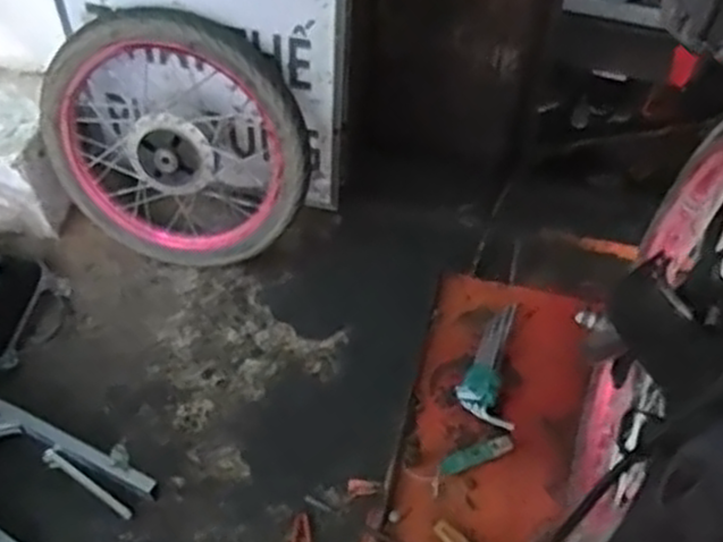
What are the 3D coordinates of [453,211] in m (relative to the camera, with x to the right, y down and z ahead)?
(0.206, -0.133, 1.907)

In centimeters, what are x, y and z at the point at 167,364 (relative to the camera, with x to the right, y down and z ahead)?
(-39.7, 19.1, 168.1)

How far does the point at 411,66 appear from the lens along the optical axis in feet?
5.915

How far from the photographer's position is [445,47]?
1.752 m

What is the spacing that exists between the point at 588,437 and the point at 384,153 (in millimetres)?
1055

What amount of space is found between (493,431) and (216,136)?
2.643 feet

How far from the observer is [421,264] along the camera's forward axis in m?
1.863

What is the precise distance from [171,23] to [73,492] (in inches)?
33.97

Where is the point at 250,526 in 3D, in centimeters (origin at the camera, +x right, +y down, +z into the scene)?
(-20.3, 46.8, 149.5)

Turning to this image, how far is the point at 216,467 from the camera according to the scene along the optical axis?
5.155 ft

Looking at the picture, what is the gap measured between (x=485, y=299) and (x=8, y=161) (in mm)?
985

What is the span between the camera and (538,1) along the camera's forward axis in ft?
5.442

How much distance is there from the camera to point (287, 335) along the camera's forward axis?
1.742 m

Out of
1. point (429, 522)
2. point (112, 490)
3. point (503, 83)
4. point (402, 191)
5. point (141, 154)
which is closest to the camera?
point (429, 522)

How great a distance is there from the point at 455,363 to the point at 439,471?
166 millimetres

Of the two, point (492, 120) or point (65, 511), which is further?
point (492, 120)

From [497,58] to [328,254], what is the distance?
0.540 meters

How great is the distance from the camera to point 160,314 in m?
1.746

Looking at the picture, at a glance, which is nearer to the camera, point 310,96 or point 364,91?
point 310,96

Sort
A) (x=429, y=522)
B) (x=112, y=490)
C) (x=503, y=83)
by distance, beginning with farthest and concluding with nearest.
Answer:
(x=503, y=83) > (x=112, y=490) > (x=429, y=522)

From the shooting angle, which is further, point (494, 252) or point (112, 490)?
point (494, 252)

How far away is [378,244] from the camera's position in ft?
6.141

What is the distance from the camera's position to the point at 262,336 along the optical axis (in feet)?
5.709
